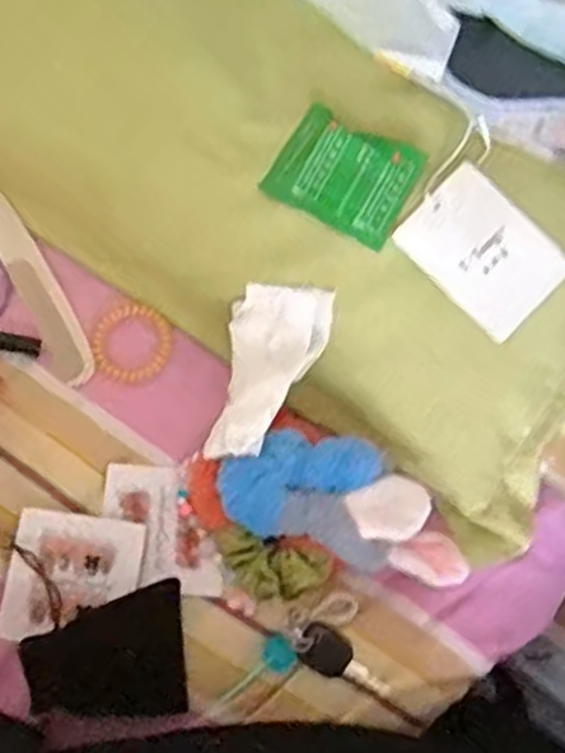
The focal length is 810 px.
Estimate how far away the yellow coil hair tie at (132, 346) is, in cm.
54.7
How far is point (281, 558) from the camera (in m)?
0.475
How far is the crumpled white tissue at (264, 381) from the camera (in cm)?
49.4
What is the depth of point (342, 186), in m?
0.491
